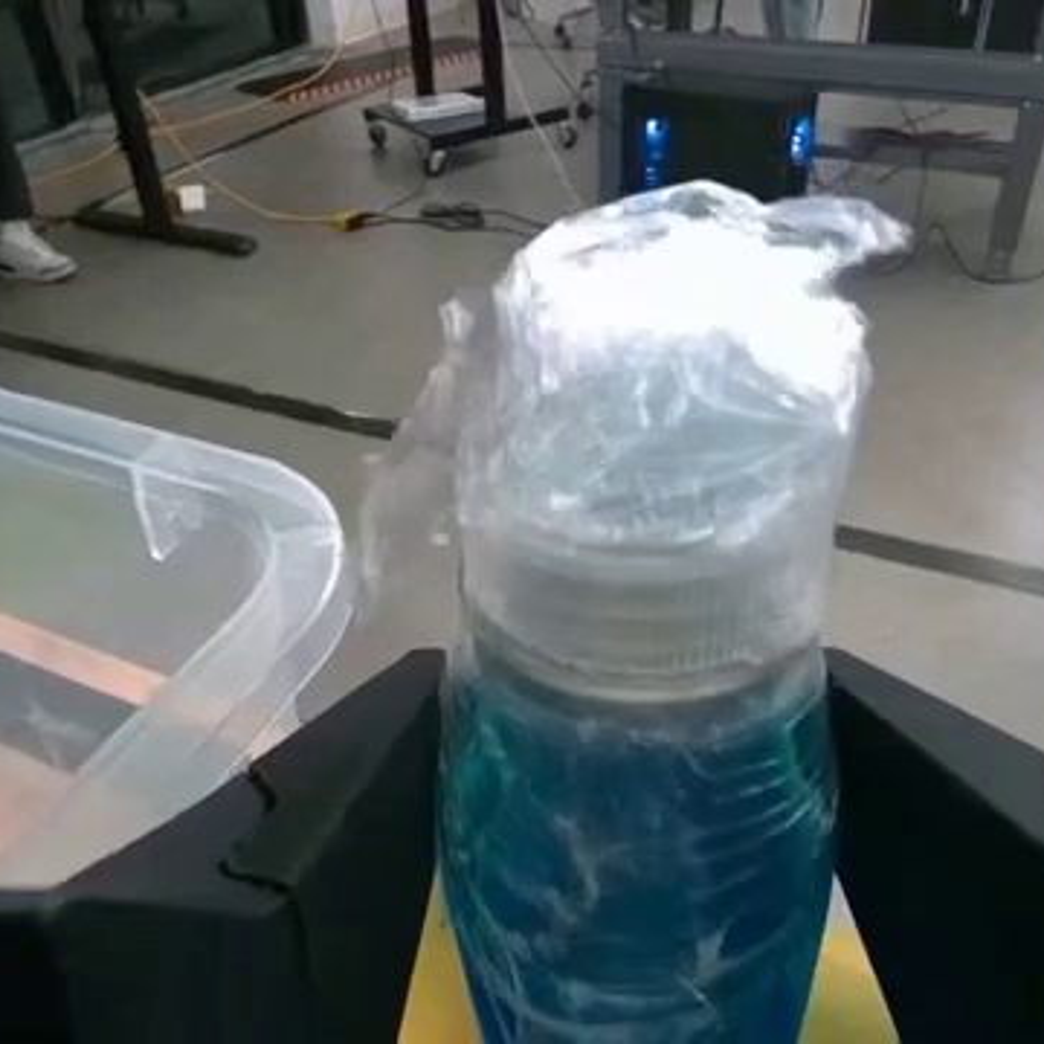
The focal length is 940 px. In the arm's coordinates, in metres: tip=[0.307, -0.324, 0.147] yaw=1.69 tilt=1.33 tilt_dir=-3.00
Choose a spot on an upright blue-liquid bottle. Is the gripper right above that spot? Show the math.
Upright blue-liquid bottle: pixel (633, 868)
Spot straight below the gripper: (640, 681)
Gap right in the image ≈ -0.002 m
Gap up in the image ≈ -0.027 m
Image right, in the arm's axes = (cos(yaw), sin(yaw)) = (cos(1.69), sin(1.69)) = (-0.119, 0.993)
Image up, in the arm's axes = (-sin(yaw), cos(yaw)) = (-0.993, -0.119)
Move = gap right × image right + gap up × image up = -0.002 × (-0.119, 0.993) + (-0.027) × (-0.993, -0.119) = (0.027, 0.001) m
Target = tip + move = (0.307, -0.324) + (0.027, 0.001) = (0.334, -0.323) m
Distance to move = √(0.027² + 0.001²) = 0.027 m
Lined up (within 0.02 m)? 0.027 ≥ 0.02, so no
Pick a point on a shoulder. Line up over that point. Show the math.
Shoulder: pixel (532, 784)
Spot straight below the gripper: (640, 681)
Gap right in the image ≈ -0.011 m
Gap up in the image ≈ -0.023 m
Image right, in the arm's axes = (cos(yaw), sin(yaw)) = (cos(1.69), sin(1.69)) = (-0.119, 0.993)
Image up, in the arm's axes = (-sin(yaw), cos(yaw)) = (-0.993, -0.119)
Move = gap right × image right + gap up × image up = -0.011 × (-0.119, 0.993) + (-0.023) × (-0.993, -0.119) = (0.024, -0.008) m
Target = tip + move = (0.307, -0.324) + (0.024, -0.008) = (0.331, -0.332) m
Distance to move = √(0.024² + (-0.008)²) = 0.025 m
Lined up to begin with (within 0.02 m)? 0.025 ≥ 0.02, so no
